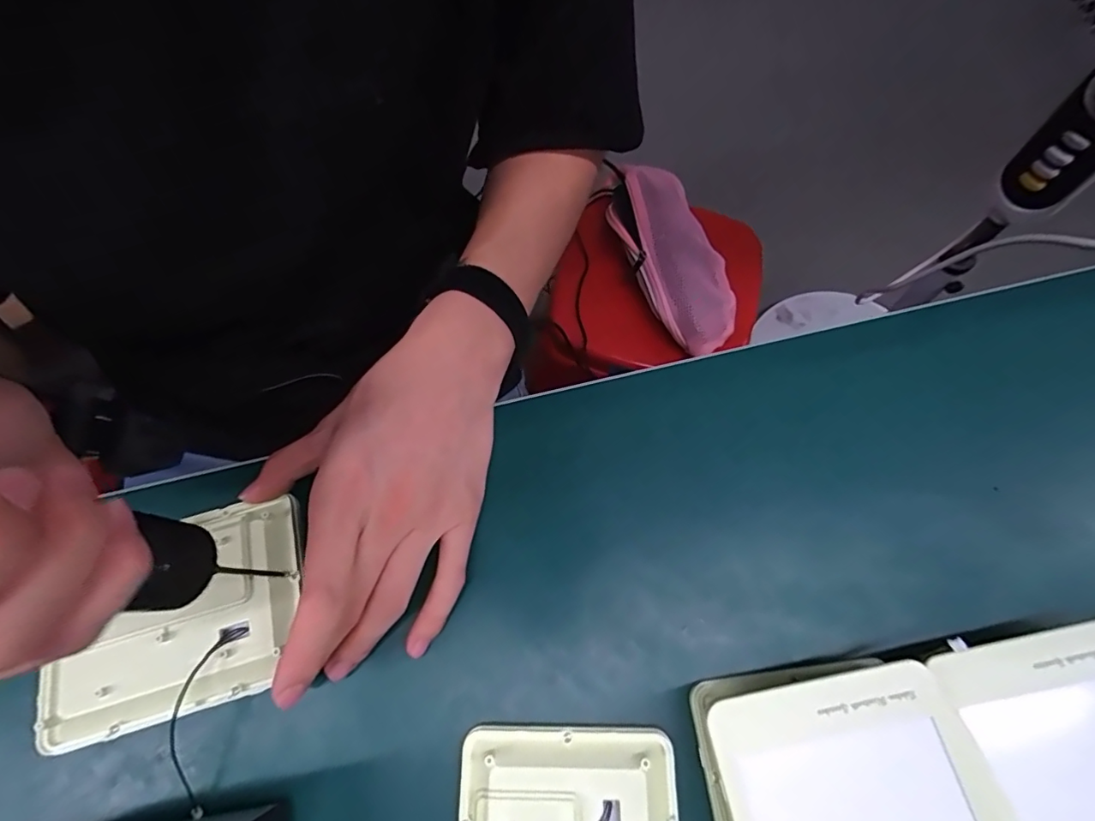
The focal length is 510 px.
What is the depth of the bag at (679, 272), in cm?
63.9
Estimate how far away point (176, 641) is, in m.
0.260
